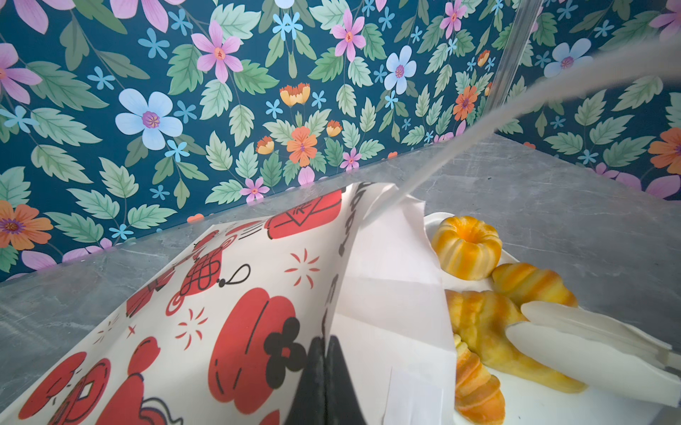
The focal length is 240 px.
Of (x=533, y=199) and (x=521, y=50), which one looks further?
(x=521, y=50)

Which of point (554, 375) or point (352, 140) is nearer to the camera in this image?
point (554, 375)

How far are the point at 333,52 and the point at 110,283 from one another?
1.737 feet

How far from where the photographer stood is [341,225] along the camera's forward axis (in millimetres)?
135

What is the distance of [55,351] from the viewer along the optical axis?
29.8cm

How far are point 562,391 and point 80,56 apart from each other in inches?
26.32

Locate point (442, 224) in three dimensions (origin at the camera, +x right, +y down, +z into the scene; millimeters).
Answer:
(176, 12, 361)

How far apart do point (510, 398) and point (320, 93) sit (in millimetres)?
511

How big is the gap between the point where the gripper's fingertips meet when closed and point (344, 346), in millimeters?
34

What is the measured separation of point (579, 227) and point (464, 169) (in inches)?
8.69

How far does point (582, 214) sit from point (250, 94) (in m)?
0.630

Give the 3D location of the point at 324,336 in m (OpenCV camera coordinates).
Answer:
(-0.001, 0.044, 0.092)

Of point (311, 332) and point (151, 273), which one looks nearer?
point (311, 332)

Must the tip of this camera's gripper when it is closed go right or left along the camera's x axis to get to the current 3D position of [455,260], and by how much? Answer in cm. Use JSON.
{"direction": "right", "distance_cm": 18.1}

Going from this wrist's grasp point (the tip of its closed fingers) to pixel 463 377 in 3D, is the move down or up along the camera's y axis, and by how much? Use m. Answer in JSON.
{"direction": "down", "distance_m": 0.095}

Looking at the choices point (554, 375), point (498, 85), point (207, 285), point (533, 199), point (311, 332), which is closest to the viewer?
point (311, 332)

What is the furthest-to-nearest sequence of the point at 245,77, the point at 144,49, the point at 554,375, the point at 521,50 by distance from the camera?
1. the point at 521,50
2. the point at 245,77
3. the point at 144,49
4. the point at 554,375

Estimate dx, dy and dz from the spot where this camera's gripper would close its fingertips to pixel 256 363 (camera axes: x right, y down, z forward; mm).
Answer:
(-30, 10, 12)

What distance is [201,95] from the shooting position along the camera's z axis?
0.397m

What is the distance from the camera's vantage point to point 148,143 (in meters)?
0.398

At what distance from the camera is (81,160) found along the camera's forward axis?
0.369m

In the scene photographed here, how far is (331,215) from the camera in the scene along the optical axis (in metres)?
0.145

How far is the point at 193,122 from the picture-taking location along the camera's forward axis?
1.351ft

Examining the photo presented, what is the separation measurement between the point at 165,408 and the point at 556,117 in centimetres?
87.2

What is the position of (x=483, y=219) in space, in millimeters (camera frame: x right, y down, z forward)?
(283, 6, 429)

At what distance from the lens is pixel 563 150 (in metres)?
0.604

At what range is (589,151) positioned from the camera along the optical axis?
561 mm
